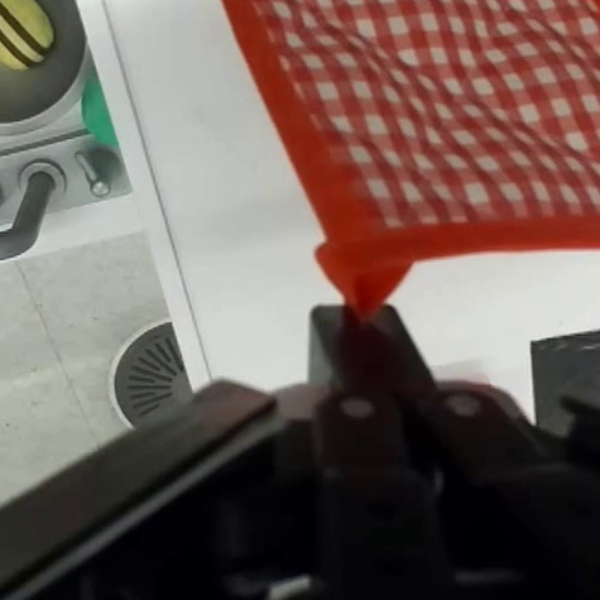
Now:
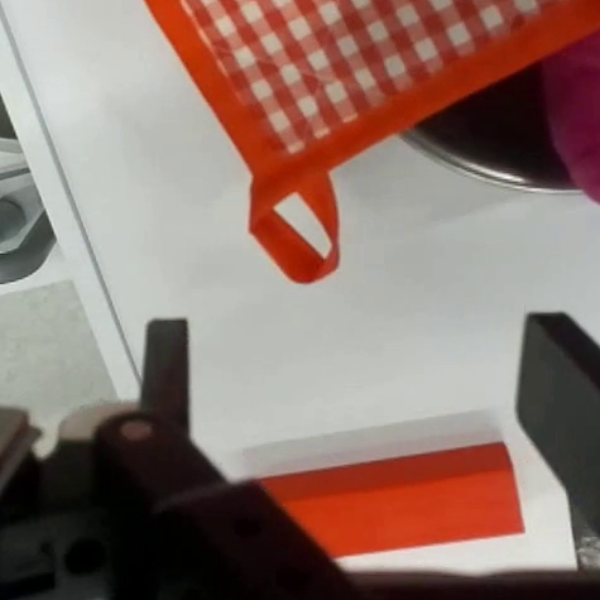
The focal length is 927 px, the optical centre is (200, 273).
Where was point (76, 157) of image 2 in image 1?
[164, 157]
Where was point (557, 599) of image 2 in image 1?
on the gripper
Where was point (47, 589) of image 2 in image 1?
on the gripper
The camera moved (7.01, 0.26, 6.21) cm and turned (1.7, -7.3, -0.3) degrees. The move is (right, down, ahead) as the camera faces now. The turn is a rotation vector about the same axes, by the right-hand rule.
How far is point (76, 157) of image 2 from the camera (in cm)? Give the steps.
Match in image 1: (164, 157)
Lens distortion: small
Corrected for the turn = (164, 157) rotated by (-1.7, 7.3, 0.3) degrees = (283, 185)
Shift in x = 283 - 76 = 207 px
Pixels from centre = 283 - 200 = 83 px
Depth = (focal length × move right - pixels from centre × move ahead) / shift = (927 × 7.01 - 83 × 6.21) / 207 = (6498.27 - 515.43) / 207 = 5982.84 / 207 = 28.9 cm
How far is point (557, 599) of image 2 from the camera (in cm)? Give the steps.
Match in image 1: it moves with the camera, so can't triangulate
Depth by eye ≈ 9.3 cm
